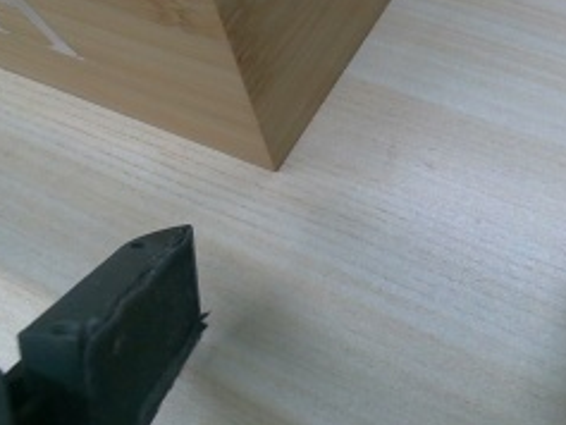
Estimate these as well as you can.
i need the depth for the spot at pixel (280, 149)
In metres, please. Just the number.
0.125

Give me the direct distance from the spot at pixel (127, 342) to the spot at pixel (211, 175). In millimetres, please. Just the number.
67

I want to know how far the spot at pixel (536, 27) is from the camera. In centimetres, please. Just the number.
13.6

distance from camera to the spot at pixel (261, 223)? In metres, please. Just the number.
0.122

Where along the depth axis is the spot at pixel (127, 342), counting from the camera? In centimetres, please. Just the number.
6.9

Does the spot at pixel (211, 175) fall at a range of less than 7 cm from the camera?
Nope.

